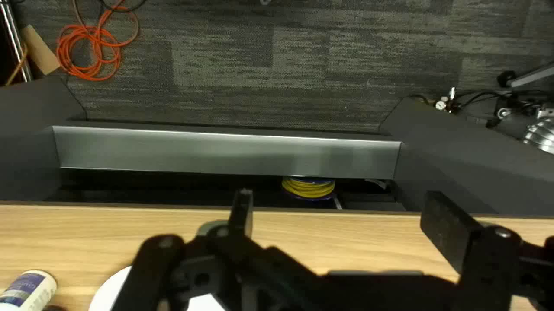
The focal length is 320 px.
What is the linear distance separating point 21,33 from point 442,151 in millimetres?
1639

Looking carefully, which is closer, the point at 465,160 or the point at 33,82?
the point at 465,160

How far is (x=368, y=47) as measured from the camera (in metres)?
1.343

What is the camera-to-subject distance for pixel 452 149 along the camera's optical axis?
0.993 m

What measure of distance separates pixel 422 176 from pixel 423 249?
29.46 inches

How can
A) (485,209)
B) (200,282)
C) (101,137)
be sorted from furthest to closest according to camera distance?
(101,137), (485,209), (200,282)

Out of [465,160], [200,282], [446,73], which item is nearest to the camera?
[200,282]

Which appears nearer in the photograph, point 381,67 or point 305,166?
point 305,166

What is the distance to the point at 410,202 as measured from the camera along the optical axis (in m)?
1.176

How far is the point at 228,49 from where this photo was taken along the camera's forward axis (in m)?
1.319

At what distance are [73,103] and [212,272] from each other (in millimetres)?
1509

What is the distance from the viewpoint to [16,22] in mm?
1242

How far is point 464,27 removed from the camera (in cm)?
133.2

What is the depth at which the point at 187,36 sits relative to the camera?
1.295 meters

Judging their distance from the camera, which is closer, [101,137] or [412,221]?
[412,221]

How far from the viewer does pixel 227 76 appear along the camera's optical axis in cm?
136.0

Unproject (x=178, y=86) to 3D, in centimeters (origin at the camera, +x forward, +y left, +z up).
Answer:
(136.6, 42.9, 30.9)

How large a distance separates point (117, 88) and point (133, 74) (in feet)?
0.315

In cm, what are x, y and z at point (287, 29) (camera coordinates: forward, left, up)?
(130.1, -3.6, 52.9)

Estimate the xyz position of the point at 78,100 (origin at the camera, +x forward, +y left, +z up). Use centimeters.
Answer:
(137.3, 86.1, 24.7)

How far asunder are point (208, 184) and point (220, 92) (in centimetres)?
40.1

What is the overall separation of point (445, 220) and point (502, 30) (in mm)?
1597

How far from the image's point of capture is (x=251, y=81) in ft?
4.506
